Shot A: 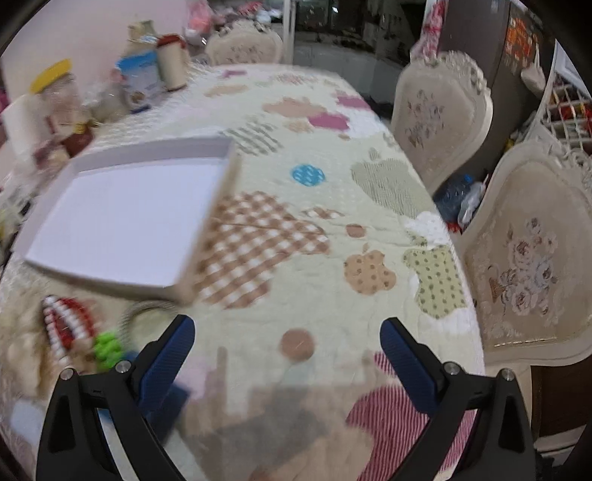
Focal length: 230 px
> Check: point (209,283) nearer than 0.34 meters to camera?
yes
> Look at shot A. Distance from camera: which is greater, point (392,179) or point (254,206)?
point (392,179)
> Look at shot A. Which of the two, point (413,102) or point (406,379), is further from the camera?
point (413,102)
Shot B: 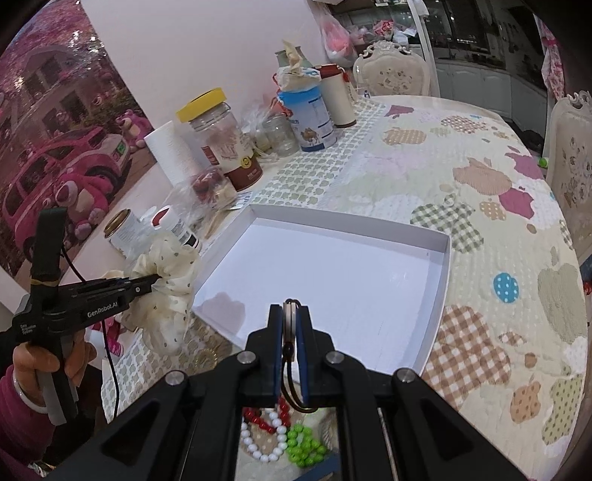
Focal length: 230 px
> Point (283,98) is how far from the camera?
0.465 meters
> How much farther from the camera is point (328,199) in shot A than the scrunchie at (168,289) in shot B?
0.047 meters
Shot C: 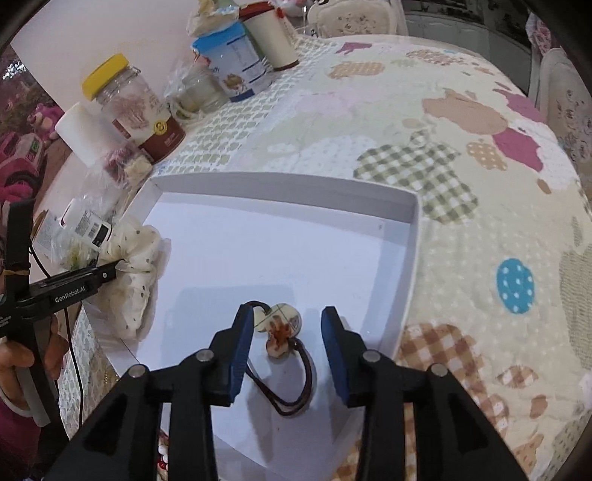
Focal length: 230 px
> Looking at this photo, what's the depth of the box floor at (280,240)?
0.183 meters
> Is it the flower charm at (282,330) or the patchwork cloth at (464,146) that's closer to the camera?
the flower charm
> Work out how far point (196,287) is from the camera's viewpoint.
0.186 meters
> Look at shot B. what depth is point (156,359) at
0.278 meters
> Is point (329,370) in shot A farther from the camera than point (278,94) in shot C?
no
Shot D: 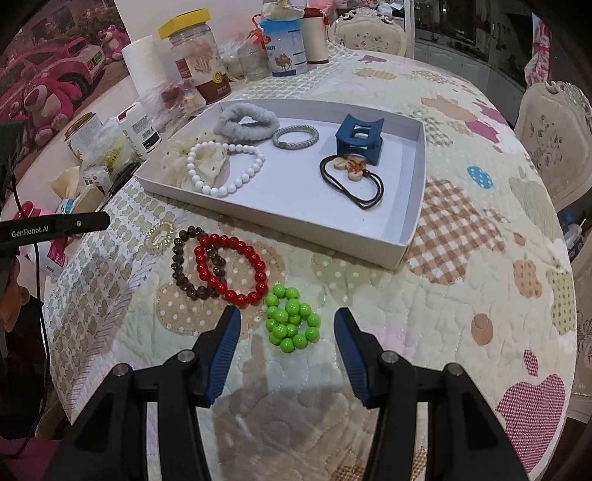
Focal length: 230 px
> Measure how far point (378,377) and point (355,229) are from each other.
0.138 meters
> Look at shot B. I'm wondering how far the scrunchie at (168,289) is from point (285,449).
0.201 meters
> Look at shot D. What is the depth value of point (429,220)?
0.189 meters
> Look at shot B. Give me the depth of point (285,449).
0.153 meters
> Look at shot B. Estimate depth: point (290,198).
0.442 meters
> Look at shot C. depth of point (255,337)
0.147 meters
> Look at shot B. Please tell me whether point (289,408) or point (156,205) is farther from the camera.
point (156,205)
